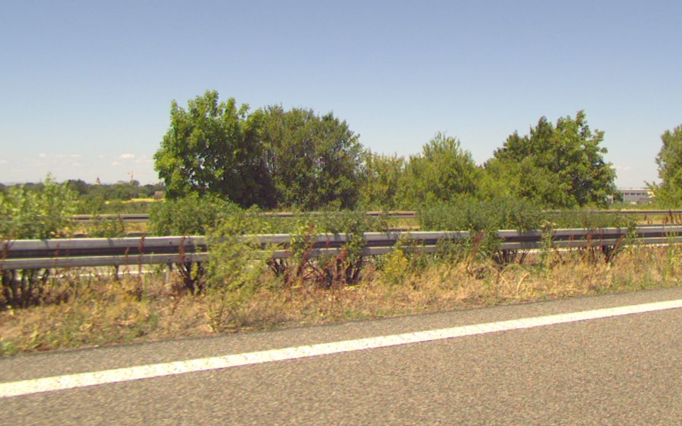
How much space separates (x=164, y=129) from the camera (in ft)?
103

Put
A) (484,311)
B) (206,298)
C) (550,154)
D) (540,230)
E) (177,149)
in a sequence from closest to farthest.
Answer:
(206,298)
(484,311)
(540,230)
(177,149)
(550,154)

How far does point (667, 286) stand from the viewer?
30.0ft

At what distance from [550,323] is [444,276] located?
1.70m

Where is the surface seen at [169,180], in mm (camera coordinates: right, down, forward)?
(-8617, -1591, 32582)

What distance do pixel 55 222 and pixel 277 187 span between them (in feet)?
88.6

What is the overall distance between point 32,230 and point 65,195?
0.49 metres

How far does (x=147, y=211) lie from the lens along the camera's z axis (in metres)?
7.95

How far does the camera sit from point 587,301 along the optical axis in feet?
26.1

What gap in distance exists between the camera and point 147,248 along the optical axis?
749cm

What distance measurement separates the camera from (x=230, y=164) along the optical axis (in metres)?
32.7

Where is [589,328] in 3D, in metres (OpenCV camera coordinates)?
(2.46, 1.09, 6.51)

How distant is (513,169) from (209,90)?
75.0 ft

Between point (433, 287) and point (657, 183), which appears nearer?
point (433, 287)

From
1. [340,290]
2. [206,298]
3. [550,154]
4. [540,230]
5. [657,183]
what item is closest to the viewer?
[206,298]

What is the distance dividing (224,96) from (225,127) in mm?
2630

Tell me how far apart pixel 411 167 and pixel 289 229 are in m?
32.5

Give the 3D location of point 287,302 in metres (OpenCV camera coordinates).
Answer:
(-0.60, 0.95, 7.27)

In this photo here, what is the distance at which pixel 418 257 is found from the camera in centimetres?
901

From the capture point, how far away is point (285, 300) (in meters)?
7.17

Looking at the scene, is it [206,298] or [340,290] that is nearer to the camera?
[206,298]

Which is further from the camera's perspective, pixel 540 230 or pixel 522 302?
pixel 540 230

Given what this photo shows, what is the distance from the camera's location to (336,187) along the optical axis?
118ft
